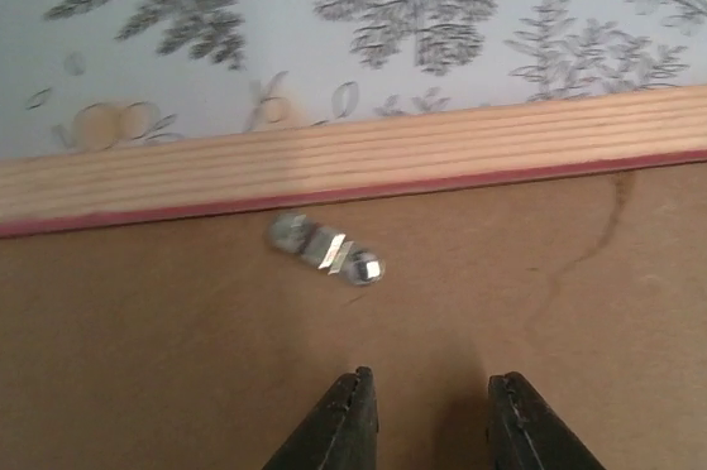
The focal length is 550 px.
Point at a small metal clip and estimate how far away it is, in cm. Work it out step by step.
Position in the image: (307, 239)
Endpoints: (274, 222), (381, 276)
Size in the image = √((381 - 274)² + (276 - 222)²) = 120 px
Real size ≈ 2.5 cm
Distance = focal length × real size / size in the image = 550 × 2.5 / 120 = 11.5 cm
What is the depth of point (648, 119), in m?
0.115
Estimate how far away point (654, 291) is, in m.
0.114
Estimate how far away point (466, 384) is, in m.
0.108
